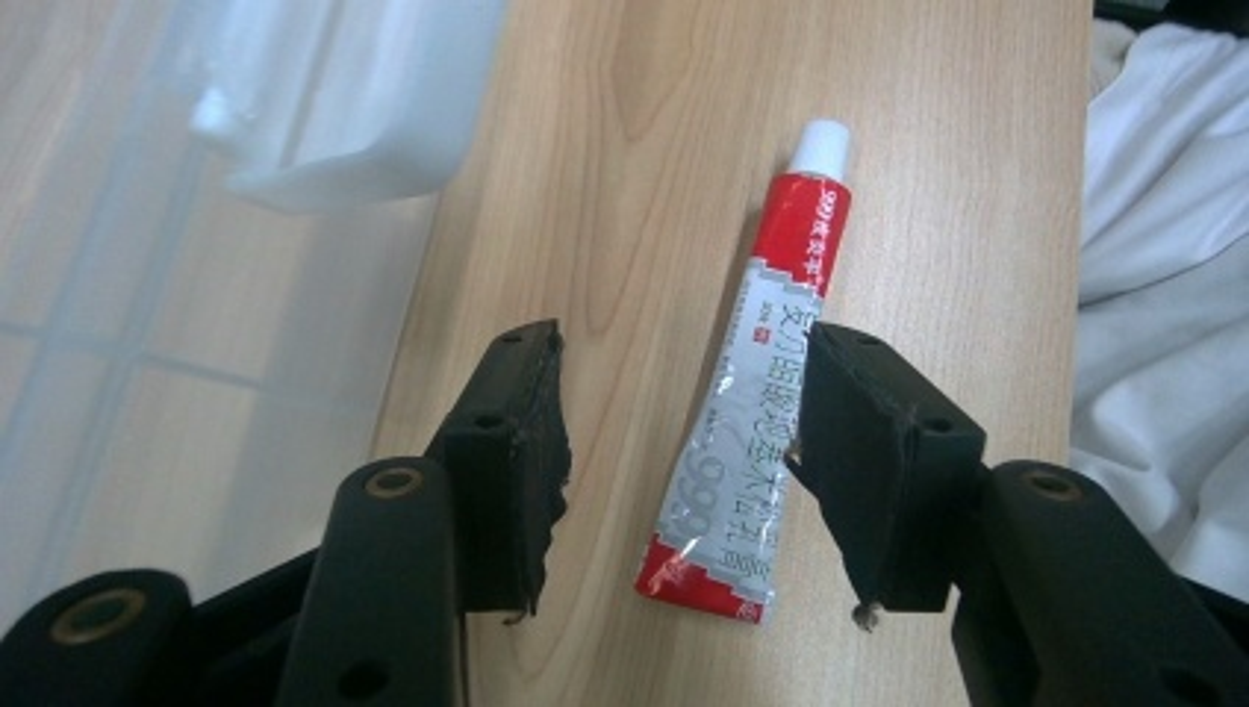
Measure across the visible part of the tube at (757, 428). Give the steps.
Physical size ≈ 12.0 cm
Edges: (698, 607), (848, 157)
Size in pixels = √((848 - 698)² + (607 - 157)²) = 474 px
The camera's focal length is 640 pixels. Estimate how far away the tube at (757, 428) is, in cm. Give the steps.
Distance = focal length × physical size / size in pixels = 640 × 12.0 / 474 = 16.2 cm
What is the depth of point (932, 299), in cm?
17.3
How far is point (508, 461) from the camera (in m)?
0.075
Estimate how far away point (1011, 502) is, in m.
0.067
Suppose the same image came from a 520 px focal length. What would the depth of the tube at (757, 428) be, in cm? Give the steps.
Distance = focal length × physical size / size in pixels = 520 × 12.0 / 474 = 13.2 cm
